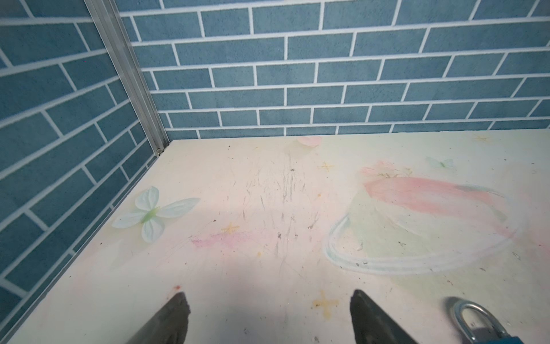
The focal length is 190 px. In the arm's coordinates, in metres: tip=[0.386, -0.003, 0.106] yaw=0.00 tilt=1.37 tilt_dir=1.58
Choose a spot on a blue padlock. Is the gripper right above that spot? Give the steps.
Blue padlock: at (470, 304)
Going straight down, the gripper lands: below the picture
Error right in the picture ≈ 0.185 m
Error up in the picture ≈ 0.032 m
Picture right, in the arm's axes = (cos(yaw), sin(yaw)) = (cos(0.00), sin(0.00)) = (1.000, 0.000)
Picture up, in the arm's axes = (-sin(yaw), cos(yaw)) = (0.000, 1.000)
Move = error right × picture right + error up × picture up = 0.185 × (1.000, 0.000) + 0.032 × (0.000, 1.000) = (0.185, 0.032) m
New position = tip + move = (0.386, -0.003) + (0.185, 0.032) = (0.571, 0.029) m
Length of the move = √(0.185² + 0.032²) = 0.188 m
Lined up (within 0.02 m)? 0.188 ≥ 0.02, so no
